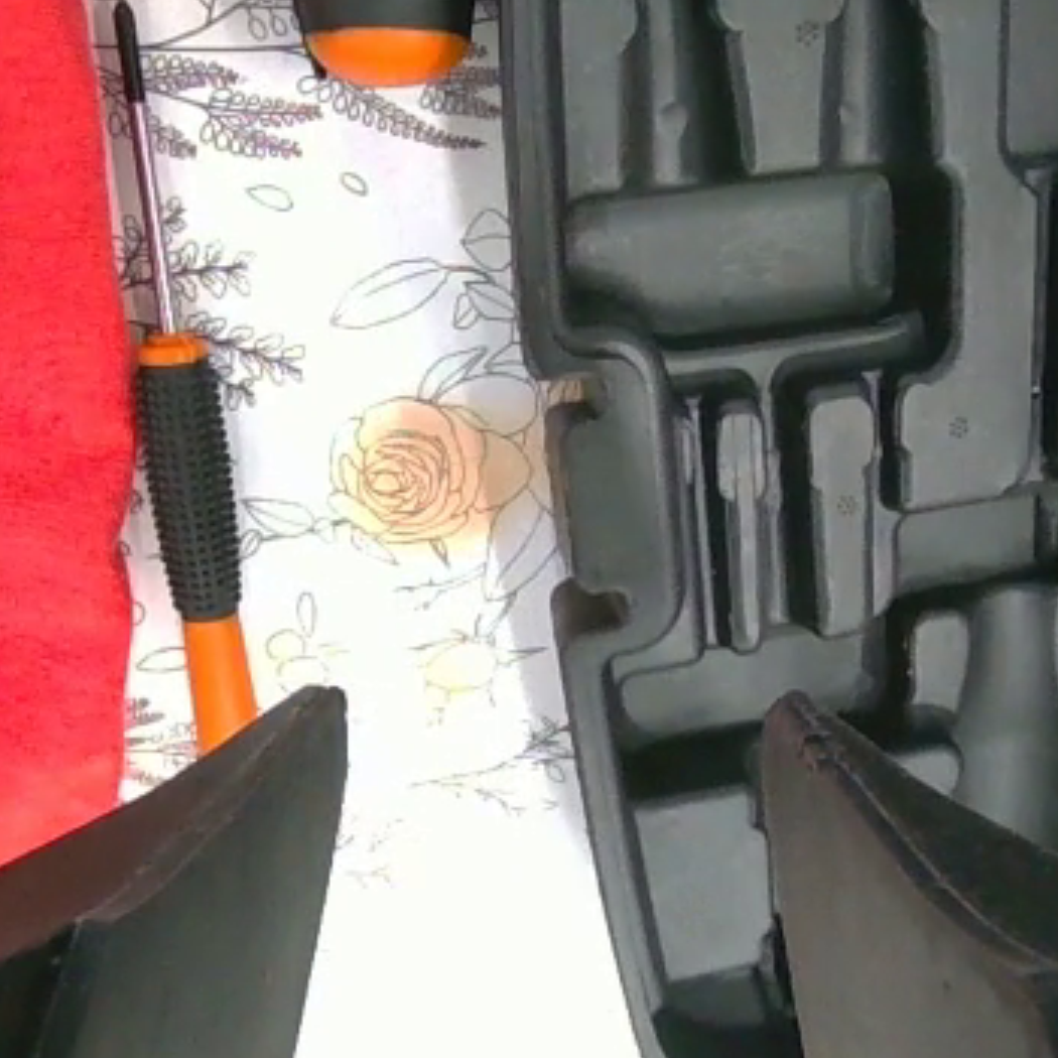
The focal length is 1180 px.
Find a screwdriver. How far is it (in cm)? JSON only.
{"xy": [179, 397], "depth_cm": 18.0}
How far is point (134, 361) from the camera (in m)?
0.18
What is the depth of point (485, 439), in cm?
20.2
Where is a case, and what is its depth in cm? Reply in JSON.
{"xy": [1026, 216], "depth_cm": 18.1}
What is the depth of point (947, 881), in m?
0.09
